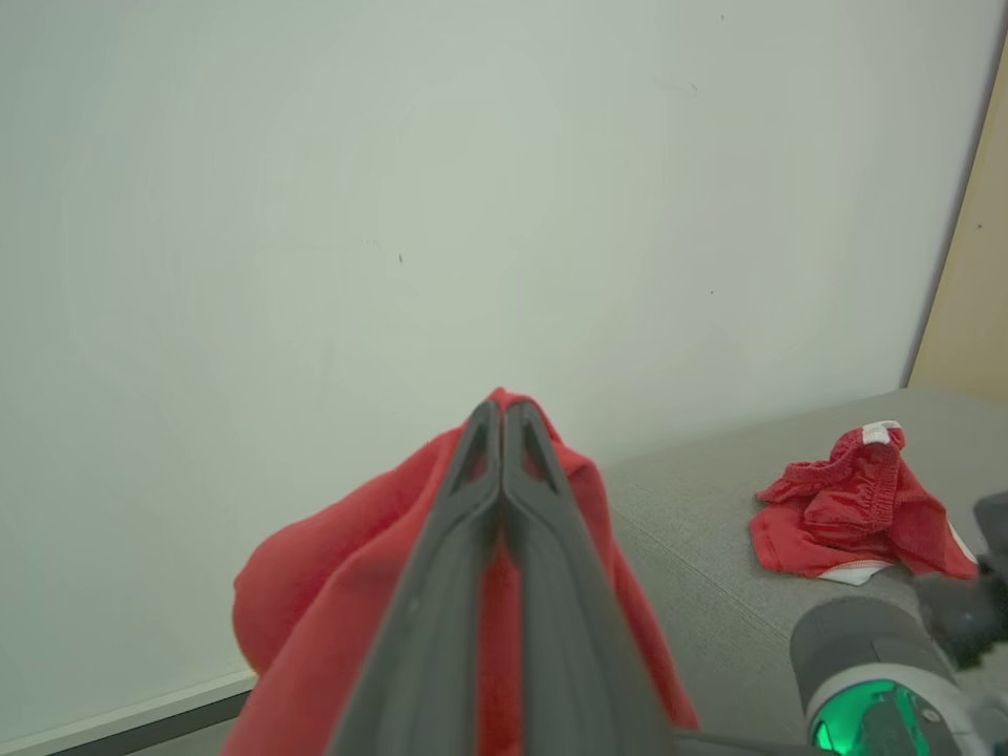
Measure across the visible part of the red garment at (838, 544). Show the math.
Physical size: about 13.8 cm
Edge pixels: (790, 572), (928, 495)
Size in the image = sqrt((928 - 790)^2 + (572 - 495)^2) = 158 px
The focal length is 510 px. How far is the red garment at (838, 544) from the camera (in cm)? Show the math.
Depth = focal length * physical size / size in the image = 510 * 13.8 / 158 = 44.5 cm
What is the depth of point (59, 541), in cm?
50.2
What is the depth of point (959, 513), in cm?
57.1
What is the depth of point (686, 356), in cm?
89.4
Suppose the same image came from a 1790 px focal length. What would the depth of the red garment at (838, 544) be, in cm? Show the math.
Depth = focal length * physical size / size in the image = 1790 * 13.8 / 158 = 156.3 cm
